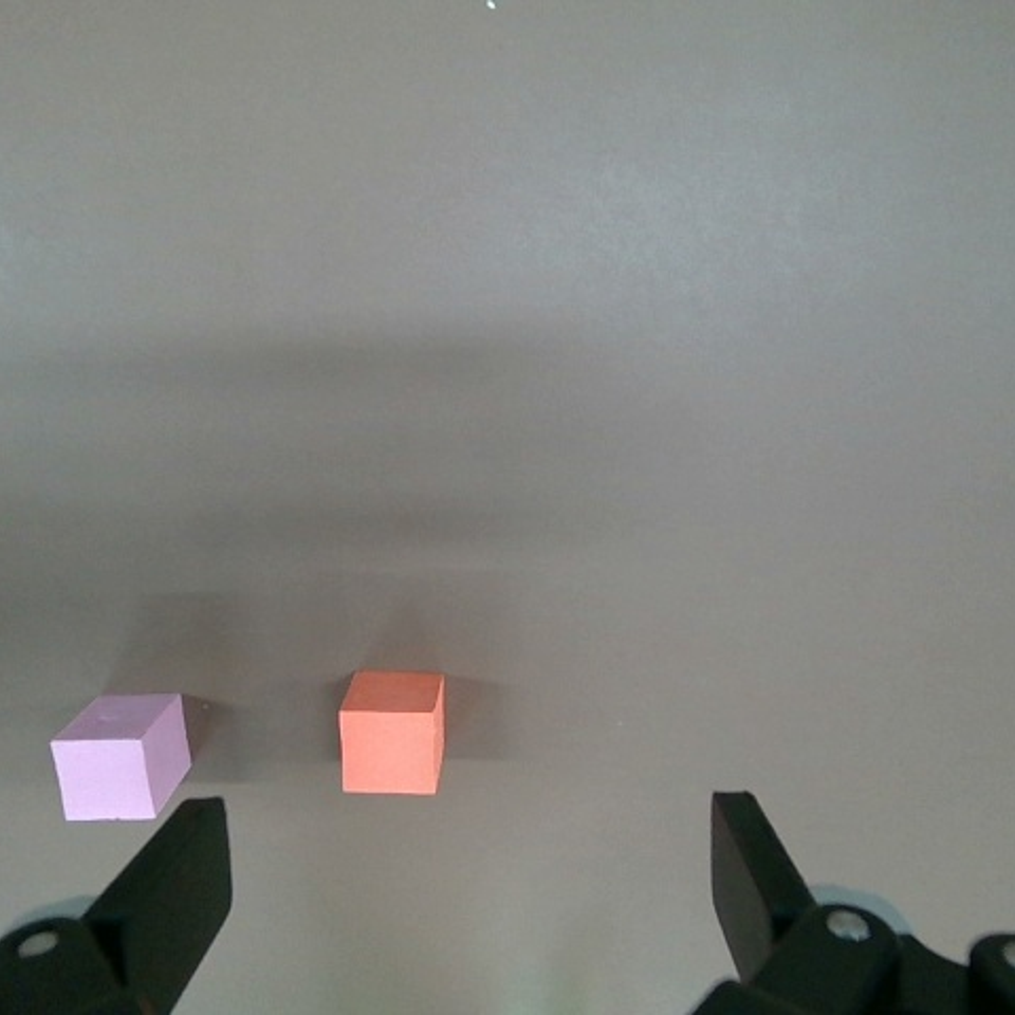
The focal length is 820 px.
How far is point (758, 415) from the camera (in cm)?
53.0
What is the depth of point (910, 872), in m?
0.625
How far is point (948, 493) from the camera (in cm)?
54.3
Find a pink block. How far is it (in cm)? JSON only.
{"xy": [123, 755], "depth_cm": 52.6}
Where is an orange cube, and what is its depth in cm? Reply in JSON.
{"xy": [390, 717], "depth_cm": 52.4}
